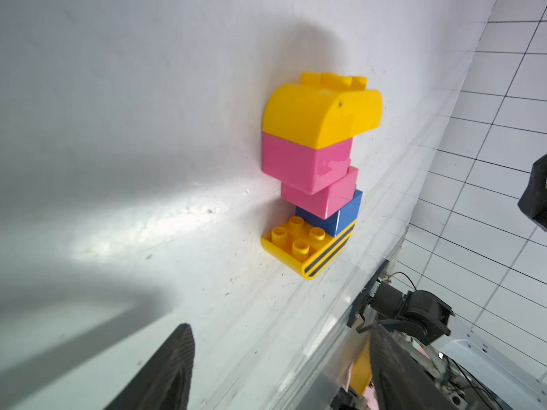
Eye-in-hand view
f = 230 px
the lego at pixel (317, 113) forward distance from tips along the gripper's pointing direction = 33 millimeters
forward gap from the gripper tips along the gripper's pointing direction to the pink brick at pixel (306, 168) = 32 millimeters
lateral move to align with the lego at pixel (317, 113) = 13 millimeters right
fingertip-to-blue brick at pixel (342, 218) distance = 72 millimeters
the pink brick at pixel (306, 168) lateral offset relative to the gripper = 9 millimeters right
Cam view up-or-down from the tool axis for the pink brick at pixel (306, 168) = up
